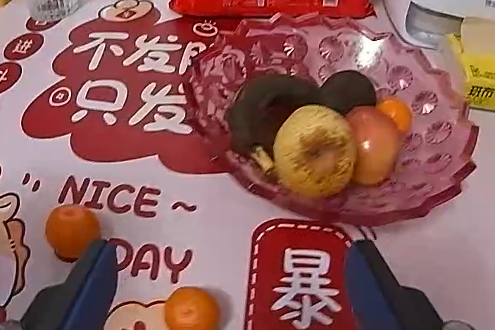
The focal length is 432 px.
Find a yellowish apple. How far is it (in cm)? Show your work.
Location: (313, 150)
Endpoints: (273, 152), (357, 152)
Size in pixels = 357 - 273 = 84 px
True size ~ 6.4 cm
Depth = focal length * true size / size in pixels = 432 * 6.4 / 84 = 32.9 cm
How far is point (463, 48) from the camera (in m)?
0.468
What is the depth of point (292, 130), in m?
0.319
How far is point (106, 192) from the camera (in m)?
0.367
